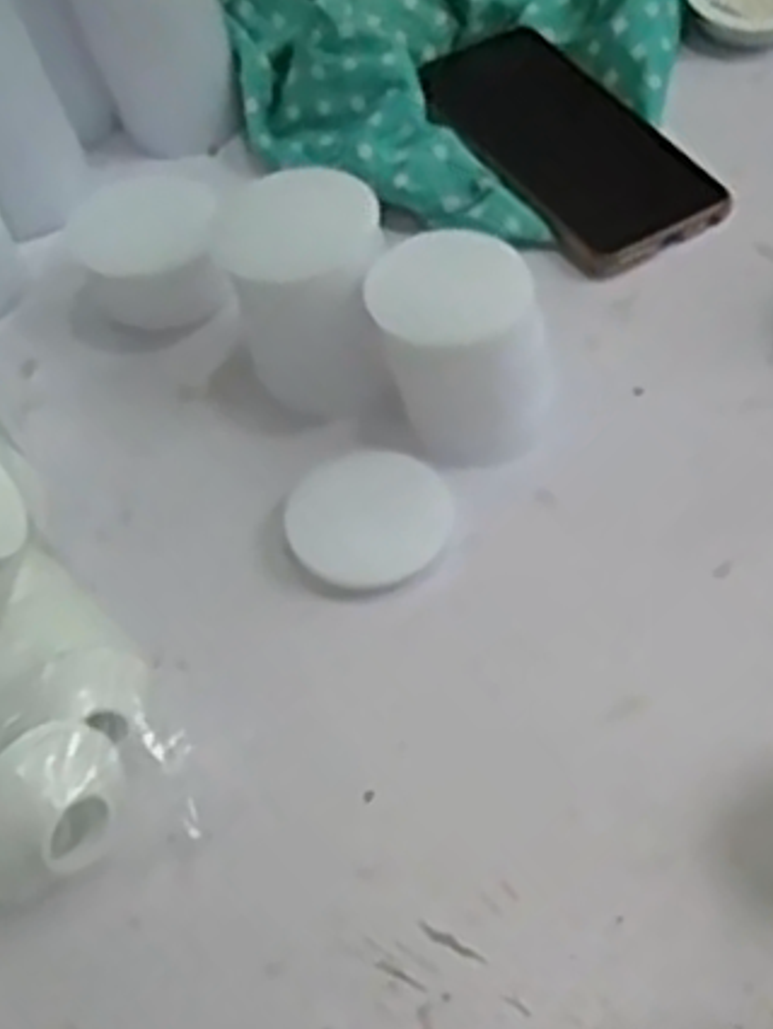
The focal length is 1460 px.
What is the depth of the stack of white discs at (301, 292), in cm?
55.4
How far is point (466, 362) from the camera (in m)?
0.517
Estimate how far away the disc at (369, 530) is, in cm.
54.2
